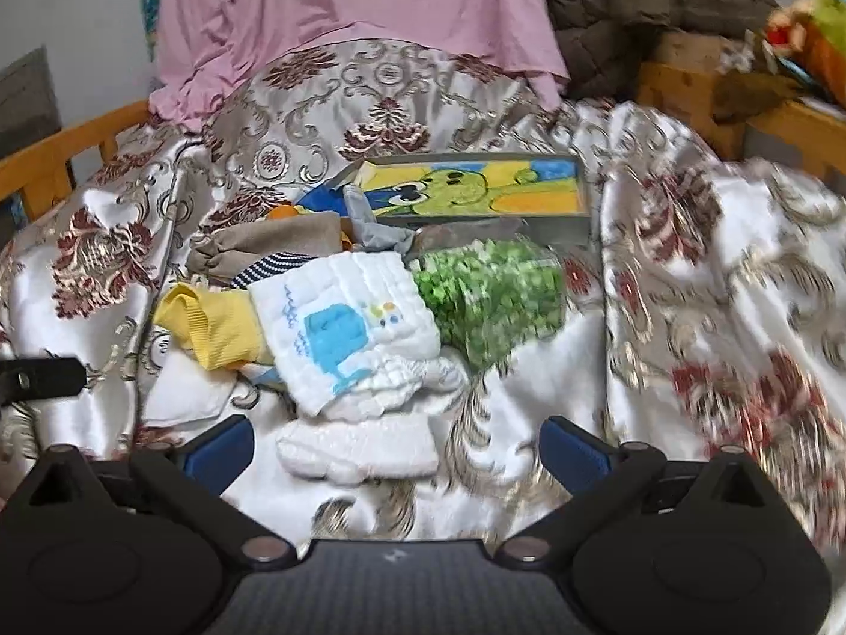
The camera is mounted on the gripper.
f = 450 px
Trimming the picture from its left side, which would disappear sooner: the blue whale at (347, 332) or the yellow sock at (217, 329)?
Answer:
the yellow sock
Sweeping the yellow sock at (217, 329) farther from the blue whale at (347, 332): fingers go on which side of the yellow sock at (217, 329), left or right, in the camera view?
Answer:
right
